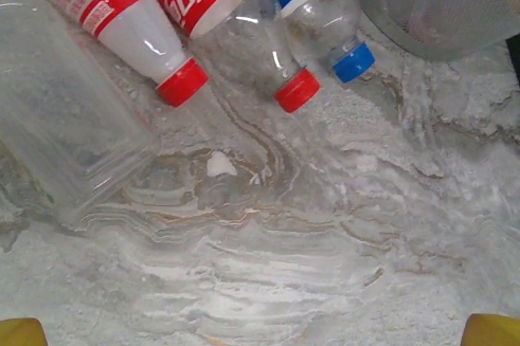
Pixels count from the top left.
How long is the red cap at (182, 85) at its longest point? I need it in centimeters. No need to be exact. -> 3cm end to end.
